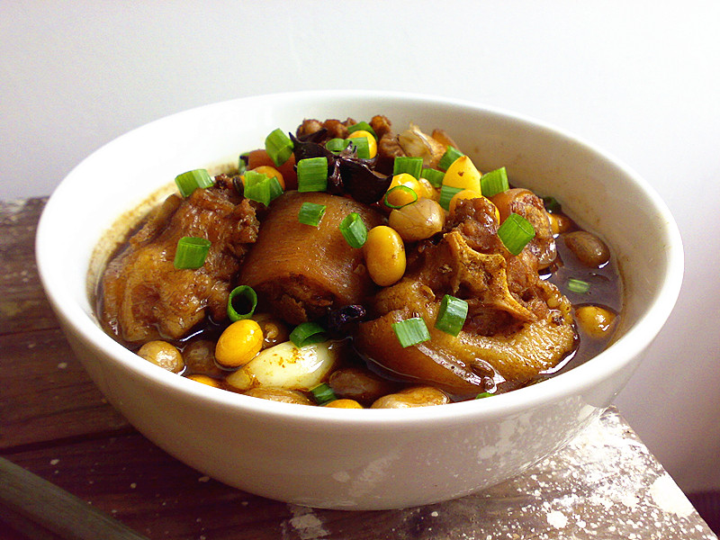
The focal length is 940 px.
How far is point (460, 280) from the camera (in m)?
0.272
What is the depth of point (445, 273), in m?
0.275
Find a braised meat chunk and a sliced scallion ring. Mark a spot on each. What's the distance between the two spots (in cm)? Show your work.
Braised meat chunk: pixel (491, 322), depth ≈ 27.4 cm
Sliced scallion ring: pixel (516, 233), depth ≈ 27.9 cm
Difference across the image ≈ 2.7 cm
Depth difference = 27.9 − 27.4 = 0.5 cm
Straight-line distance = √(difference across the image² + depth difference²) = √(2.7² + 0.5²) = 2.7 cm
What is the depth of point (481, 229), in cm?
27.9
